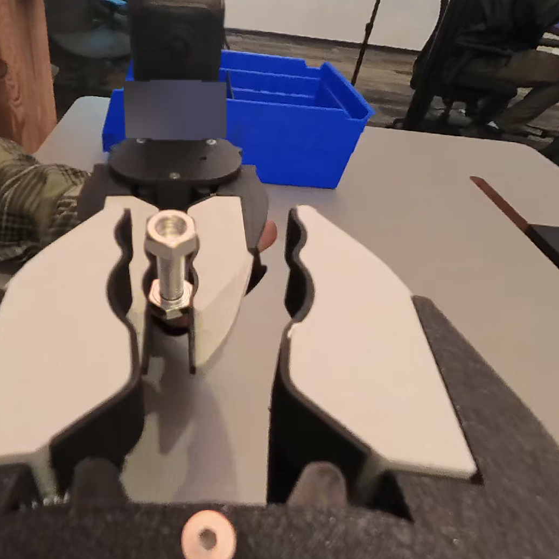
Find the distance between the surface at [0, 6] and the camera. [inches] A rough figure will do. 22 inches
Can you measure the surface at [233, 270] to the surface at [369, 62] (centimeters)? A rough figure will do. 488 centimeters
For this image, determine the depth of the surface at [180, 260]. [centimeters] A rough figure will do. 15 centimeters
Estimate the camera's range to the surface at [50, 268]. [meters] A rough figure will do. 0.09 meters
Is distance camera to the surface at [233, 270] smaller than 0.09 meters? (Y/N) N
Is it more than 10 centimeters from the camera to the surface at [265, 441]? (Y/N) Y
